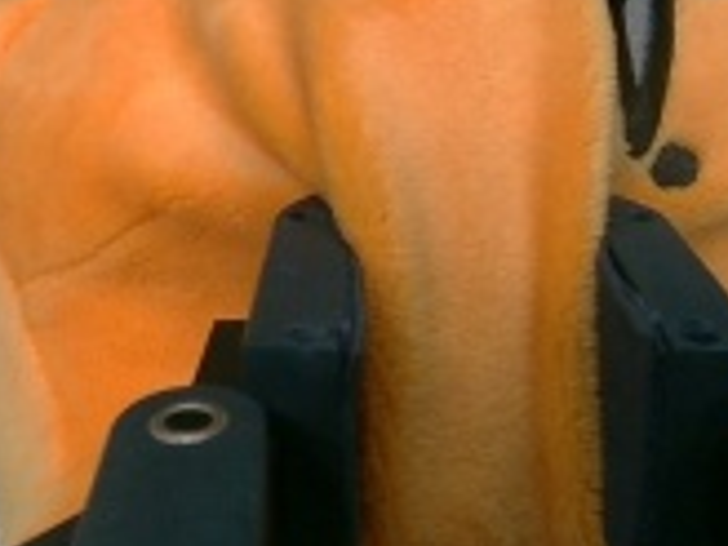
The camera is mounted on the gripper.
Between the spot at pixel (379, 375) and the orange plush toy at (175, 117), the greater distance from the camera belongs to the orange plush toy at (175, 117).
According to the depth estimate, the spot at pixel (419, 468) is 9.0 centimetres from the camera.
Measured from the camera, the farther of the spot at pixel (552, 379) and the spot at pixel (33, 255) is the spot at pixel (33, 255).
